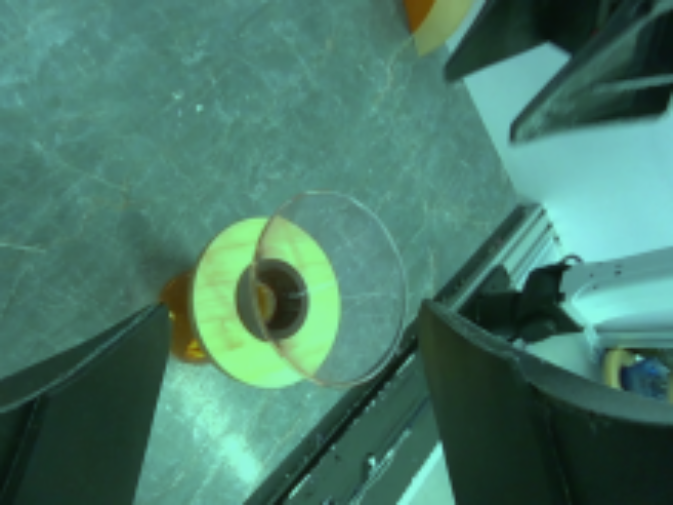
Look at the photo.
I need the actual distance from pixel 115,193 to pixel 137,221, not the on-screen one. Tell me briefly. Best guess: 0.031 m.
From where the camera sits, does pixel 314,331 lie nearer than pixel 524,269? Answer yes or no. Yes.
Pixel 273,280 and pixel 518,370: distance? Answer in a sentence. The distance is about 0.254 m.
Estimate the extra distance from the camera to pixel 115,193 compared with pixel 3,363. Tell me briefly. 0.075 m farther.
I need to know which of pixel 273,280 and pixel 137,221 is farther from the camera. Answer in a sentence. It's pixel 137,221.
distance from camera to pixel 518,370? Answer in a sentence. It's about 0.091 m away.
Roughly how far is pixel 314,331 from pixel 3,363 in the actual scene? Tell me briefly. Best guess: 0.237 m.
